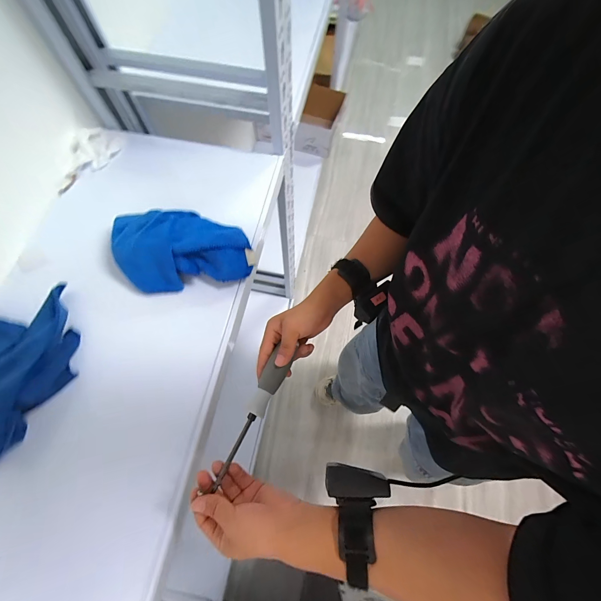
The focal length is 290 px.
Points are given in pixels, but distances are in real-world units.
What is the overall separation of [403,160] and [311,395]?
3.781 ft

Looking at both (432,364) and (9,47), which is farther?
(9,47)

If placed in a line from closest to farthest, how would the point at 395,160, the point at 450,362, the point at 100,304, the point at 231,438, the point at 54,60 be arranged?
the point at 450,362 < the point at 395,160 < the point at 100,304 < the point at 54,60 < the point at 231,438

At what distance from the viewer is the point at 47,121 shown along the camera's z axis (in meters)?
0.637

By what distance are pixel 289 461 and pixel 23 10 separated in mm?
1447

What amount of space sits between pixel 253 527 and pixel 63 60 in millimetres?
814

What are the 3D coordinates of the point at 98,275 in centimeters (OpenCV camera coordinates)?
(-34.3, -4.2, 49.0)

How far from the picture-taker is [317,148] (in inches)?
62.20

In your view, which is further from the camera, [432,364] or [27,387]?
[27,387]

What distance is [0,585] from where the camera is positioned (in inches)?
14.37

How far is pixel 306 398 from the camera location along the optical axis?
4.347 ft

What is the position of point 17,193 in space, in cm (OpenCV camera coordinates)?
(-72.2, -27.4, 73.5)

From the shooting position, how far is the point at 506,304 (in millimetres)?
231

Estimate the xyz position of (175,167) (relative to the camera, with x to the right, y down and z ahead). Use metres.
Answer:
(-0.260, -0.276, 0.600)

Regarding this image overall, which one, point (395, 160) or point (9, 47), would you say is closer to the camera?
point (395, 160)

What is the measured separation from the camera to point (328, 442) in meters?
1.283

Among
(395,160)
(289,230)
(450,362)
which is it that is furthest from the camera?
(289,230)

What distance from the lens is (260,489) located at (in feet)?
1.175

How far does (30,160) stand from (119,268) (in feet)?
1.651

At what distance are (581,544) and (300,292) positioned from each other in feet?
4.137

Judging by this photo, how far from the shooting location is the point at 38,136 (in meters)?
0.659

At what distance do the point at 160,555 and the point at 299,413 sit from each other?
39.17 inches

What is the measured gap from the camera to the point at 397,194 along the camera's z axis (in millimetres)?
387
